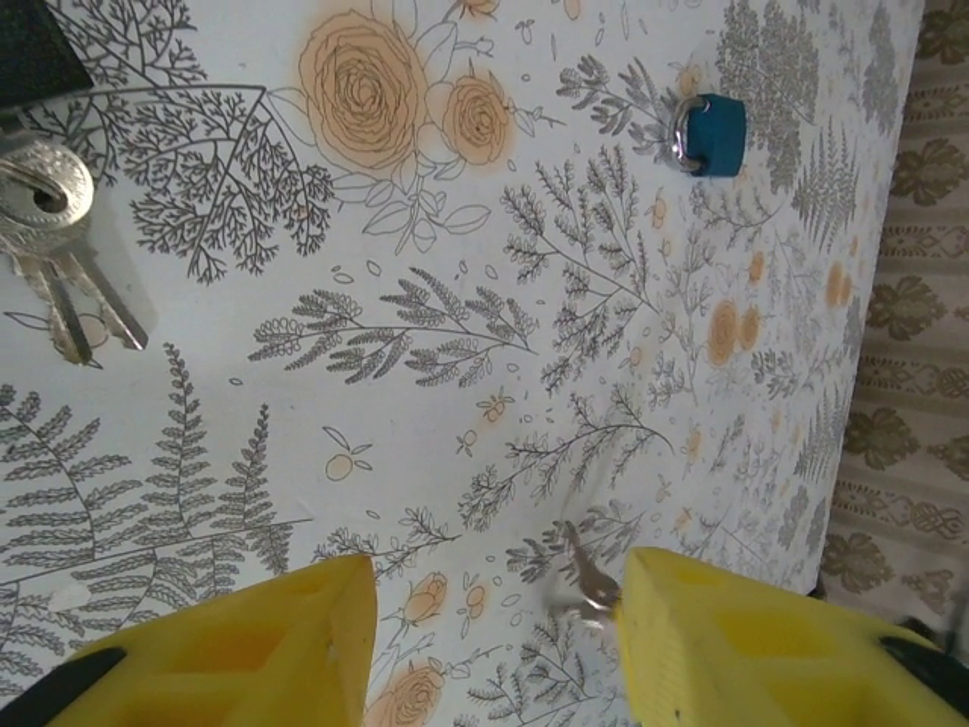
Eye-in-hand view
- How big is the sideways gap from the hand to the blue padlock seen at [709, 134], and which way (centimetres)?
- 10.0cm to the right
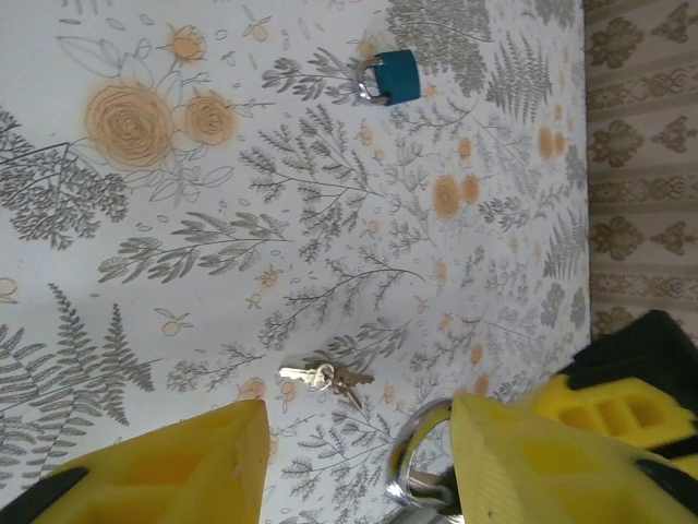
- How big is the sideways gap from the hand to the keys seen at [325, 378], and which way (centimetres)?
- 2.1cm to the left
